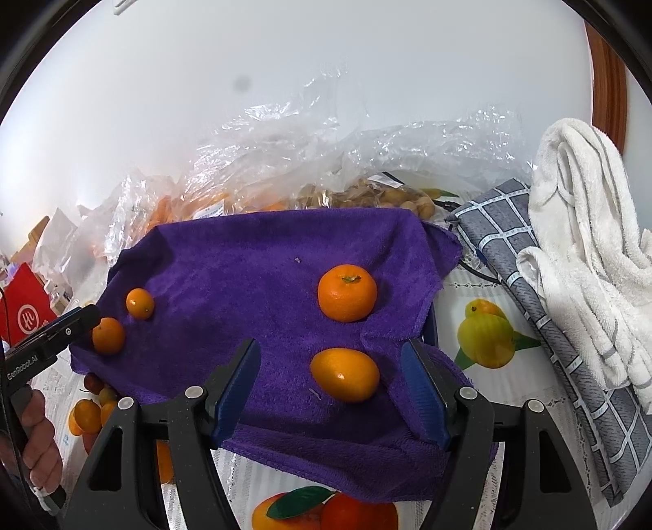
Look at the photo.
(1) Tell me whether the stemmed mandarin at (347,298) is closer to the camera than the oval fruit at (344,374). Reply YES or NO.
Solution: NO
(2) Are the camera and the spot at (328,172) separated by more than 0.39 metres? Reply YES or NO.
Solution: NO
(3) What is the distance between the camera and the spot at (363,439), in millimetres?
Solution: That's 121 millimetres.
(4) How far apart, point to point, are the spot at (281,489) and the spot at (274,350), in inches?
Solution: About 3.9 inches, straight-line.
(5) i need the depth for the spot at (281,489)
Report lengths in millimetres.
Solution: Maybe 106 millimetres.
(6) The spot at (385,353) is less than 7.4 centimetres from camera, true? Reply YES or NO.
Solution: NO
